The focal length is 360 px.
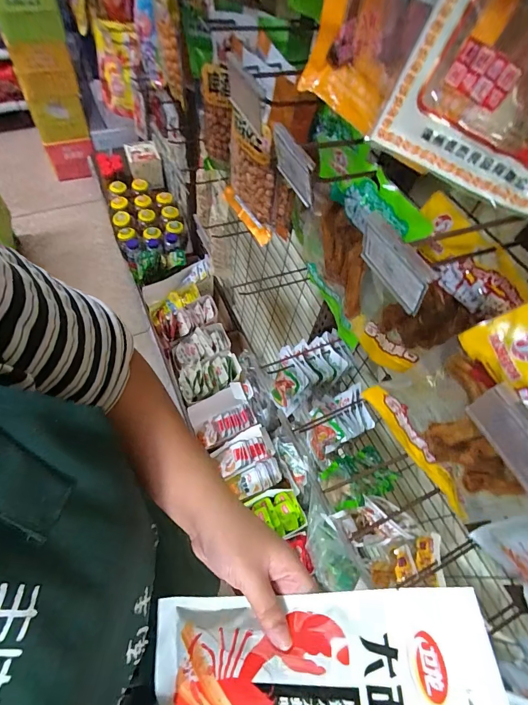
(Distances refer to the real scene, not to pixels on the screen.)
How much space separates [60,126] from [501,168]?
1.796m

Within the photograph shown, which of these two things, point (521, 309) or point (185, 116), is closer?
point (521, 309)

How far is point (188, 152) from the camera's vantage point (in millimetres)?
889

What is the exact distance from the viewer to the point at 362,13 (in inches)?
10.37

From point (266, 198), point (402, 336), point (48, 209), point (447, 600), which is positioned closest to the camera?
point (447, 600)

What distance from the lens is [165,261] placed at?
1.333 meters

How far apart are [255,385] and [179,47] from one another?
2.737 feet

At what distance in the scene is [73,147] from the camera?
1591 mm

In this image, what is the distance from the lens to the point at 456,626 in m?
0.235

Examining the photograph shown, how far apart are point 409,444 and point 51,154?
1.964 meters

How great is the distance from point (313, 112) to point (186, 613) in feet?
1.730

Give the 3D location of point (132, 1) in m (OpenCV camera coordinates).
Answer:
(-0.261, -0.687, 0.728)

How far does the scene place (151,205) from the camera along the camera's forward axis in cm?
147.8

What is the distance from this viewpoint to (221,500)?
0.975 feet

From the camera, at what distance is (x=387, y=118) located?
255 mm

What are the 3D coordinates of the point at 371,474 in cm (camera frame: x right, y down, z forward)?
(17.1, 19.7, 57.8)

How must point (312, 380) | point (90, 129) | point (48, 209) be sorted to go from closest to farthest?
point (312, 380)
point (90, 129)
point (48, 209)

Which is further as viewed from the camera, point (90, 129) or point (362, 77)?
point (90, 129)

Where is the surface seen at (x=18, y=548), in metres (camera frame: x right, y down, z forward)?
(-0.118, 0.094, 0.165)

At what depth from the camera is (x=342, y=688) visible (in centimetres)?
22.5

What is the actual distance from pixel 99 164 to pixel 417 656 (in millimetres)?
1834

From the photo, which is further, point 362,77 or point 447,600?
point 362,77

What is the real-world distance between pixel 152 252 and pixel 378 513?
1.144 metres
